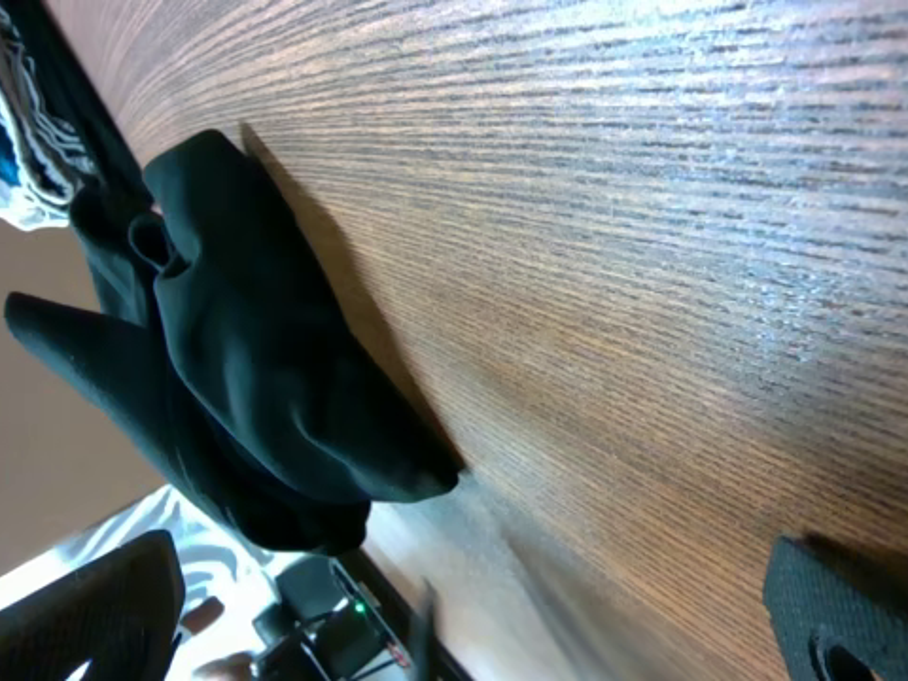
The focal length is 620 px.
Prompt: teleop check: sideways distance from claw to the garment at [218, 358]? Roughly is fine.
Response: Left 90 millimeters.

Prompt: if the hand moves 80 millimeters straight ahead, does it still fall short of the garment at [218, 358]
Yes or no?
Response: Yes.

